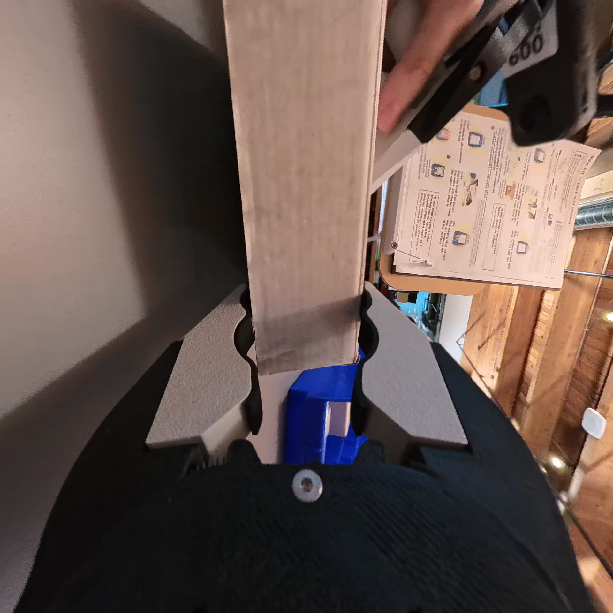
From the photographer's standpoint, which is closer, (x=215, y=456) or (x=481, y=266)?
(x=215, y=456)

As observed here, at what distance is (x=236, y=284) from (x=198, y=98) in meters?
0.103

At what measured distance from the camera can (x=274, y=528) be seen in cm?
4.4

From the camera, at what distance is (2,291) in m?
0.071

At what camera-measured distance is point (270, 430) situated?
27.1 cm

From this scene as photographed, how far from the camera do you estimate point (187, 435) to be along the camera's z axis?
0.203 ft

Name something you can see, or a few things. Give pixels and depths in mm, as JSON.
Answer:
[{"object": "wooden wall", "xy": [530, 348], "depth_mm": 4771}, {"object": "blue bin", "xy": [315, 418], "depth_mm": 289}, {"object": "mailer box", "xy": [305, 149], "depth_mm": 95}, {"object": "printed sheet", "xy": [481, 205], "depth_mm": 487}]

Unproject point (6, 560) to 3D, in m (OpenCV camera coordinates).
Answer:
(-0.091, 0.077, 0.078)

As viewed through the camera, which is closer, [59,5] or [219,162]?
[59,5]

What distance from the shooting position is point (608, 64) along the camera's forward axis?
10.317 ft

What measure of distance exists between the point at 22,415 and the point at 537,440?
5.729 meters

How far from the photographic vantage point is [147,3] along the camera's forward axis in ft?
0.326

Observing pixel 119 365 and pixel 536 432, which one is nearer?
pixel 119 365

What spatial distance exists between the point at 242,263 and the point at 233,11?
0.405ft

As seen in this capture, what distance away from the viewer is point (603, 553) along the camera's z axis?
288.4 centimetres

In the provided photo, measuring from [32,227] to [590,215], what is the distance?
4012mm

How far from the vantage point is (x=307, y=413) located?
0.292 m

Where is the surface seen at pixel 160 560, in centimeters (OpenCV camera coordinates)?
(-2.3, 4.0, 4.1)
